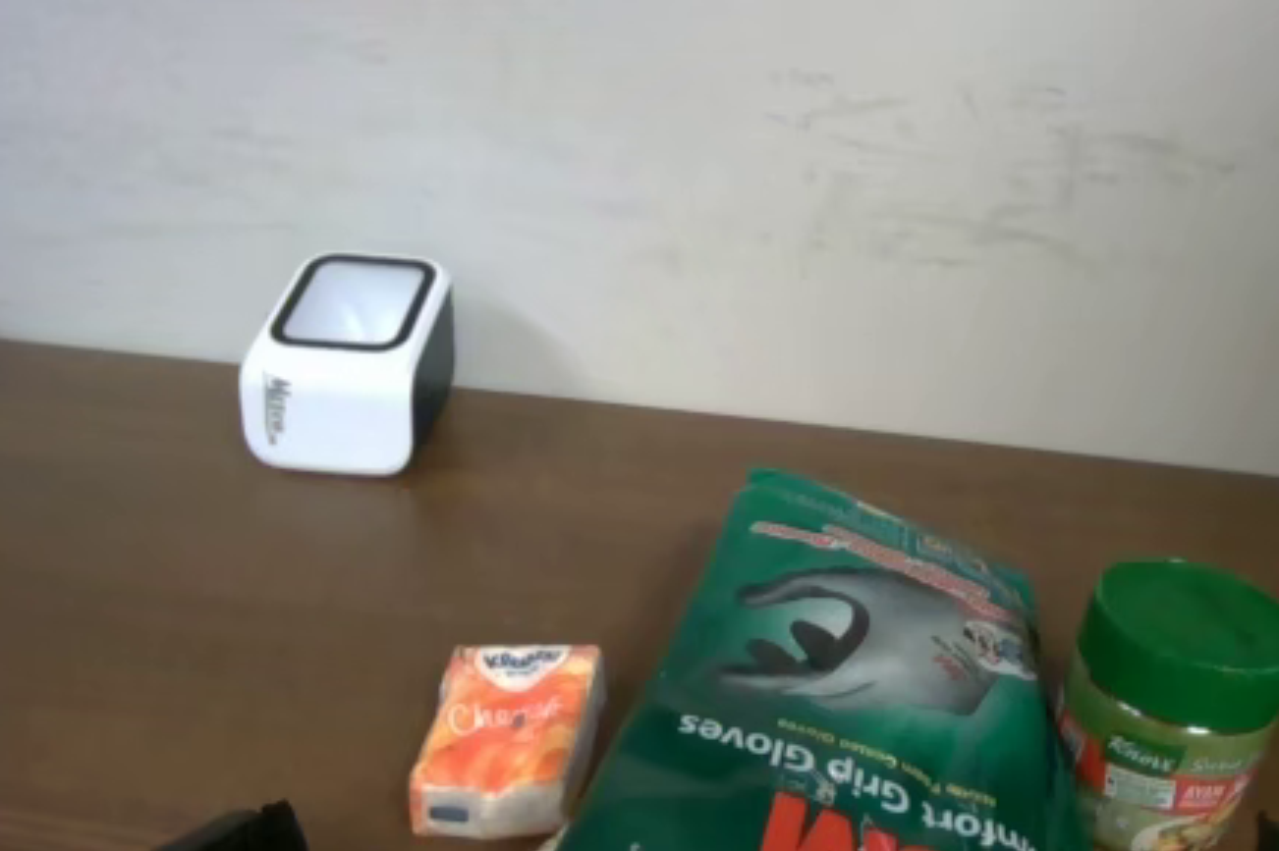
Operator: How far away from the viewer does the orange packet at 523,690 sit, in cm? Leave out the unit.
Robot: 33.5
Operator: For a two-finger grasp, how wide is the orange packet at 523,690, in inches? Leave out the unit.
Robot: 2.1
